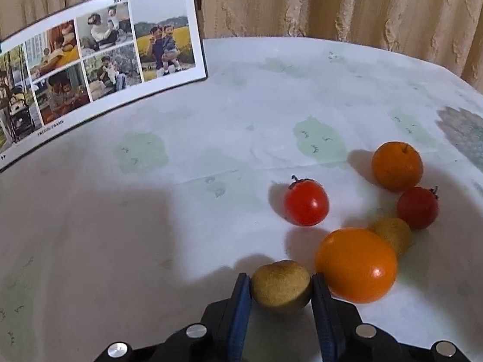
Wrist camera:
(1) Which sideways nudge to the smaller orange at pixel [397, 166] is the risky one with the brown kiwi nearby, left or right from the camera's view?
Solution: left
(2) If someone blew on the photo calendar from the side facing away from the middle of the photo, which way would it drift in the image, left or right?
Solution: right
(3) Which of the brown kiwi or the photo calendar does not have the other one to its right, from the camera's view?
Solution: the brown kiwi
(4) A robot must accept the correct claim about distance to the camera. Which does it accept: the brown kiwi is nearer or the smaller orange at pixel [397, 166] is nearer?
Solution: the brown kiwi is nearer
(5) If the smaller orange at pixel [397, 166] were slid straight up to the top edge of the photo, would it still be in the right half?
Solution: yes
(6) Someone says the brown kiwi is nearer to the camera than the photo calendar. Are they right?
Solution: yes
